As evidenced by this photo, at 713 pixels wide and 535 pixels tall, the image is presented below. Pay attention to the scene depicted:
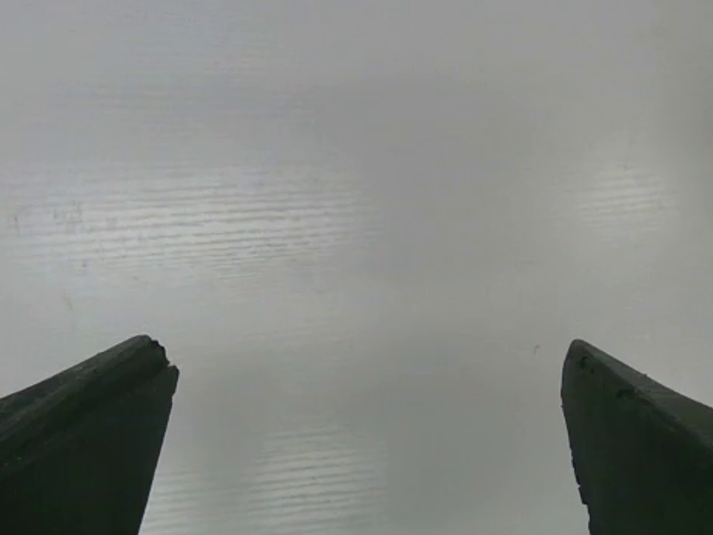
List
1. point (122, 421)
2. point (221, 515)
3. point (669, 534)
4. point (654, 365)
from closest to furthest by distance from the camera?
1. point (669, 534)
2. point (122, 421)
3. point (221, 515)
4. point (654, 365)

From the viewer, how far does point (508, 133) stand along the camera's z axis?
0.39m

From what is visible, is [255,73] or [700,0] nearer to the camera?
[255,73]

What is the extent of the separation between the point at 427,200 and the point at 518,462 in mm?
163

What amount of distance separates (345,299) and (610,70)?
21.9cm

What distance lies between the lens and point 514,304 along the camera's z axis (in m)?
0.39

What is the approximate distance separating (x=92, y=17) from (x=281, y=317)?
0.19 meters

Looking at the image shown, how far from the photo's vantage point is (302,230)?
368mm

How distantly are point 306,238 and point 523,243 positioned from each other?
128 mm

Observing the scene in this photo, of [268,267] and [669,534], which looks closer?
[669,534]

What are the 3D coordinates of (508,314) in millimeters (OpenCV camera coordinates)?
(90, 28, 386)

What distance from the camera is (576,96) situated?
0.40m

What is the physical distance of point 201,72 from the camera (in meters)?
0.36

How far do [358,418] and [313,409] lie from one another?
1.03 inches

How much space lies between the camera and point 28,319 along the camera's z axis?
342mm

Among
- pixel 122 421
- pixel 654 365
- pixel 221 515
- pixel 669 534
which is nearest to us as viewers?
pixel 669 534

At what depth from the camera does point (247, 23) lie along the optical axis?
1.208 ft

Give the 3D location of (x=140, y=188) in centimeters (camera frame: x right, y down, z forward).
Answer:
(-11.4, -4.2, 35.5)

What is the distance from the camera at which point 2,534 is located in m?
0.09

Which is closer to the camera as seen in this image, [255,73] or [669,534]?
[669,534]

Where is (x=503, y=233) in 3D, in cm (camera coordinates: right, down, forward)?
(8.7, -2.0, 38.8)

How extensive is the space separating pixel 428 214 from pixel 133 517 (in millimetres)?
277

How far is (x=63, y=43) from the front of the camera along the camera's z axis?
35.2 cm
